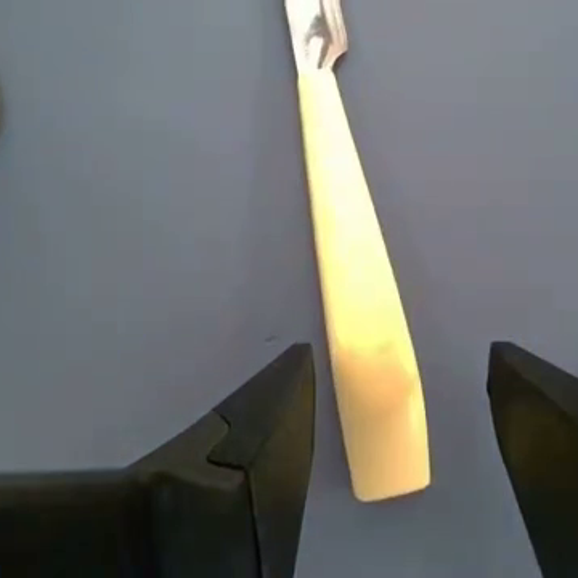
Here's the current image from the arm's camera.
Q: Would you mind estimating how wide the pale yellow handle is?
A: 1.7 centimeters
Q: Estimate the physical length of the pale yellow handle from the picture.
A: 10.9 centimeters
